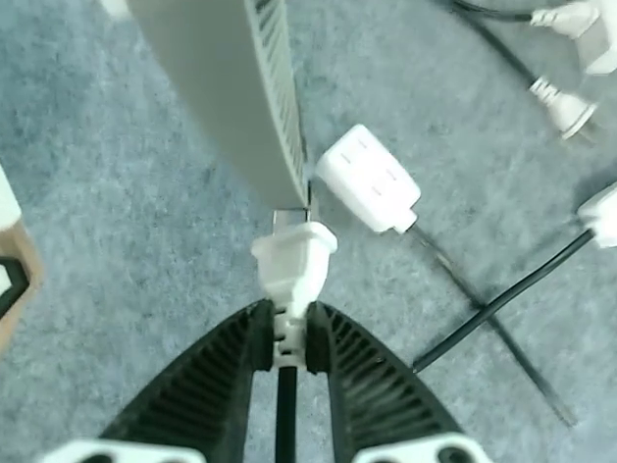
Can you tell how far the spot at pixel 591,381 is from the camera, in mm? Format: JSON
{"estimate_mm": 234}

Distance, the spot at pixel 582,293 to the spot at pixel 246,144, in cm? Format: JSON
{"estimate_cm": 23.2}

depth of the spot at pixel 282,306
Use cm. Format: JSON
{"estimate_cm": 12.3}

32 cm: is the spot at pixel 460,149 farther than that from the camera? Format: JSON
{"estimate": false}

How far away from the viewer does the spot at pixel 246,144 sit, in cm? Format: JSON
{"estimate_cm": 9.2}

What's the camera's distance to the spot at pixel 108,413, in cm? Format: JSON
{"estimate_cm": 19.0}

